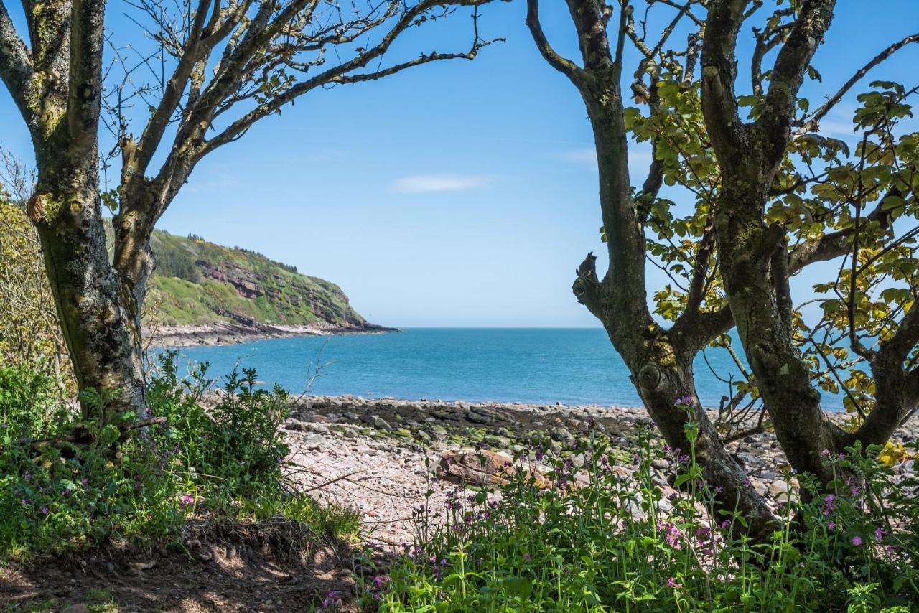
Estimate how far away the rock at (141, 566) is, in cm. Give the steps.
Edges: (129, 566), (156, 563)
Real size ≈ 17.6 cm
Size in the image = √((156 - 129)² + (566 - 563)²) = 27 px
Focal length ≈ 650 px
Depth = focal length · real size / size in the image = 650 · 17.6 / 27 = 423.7 cm
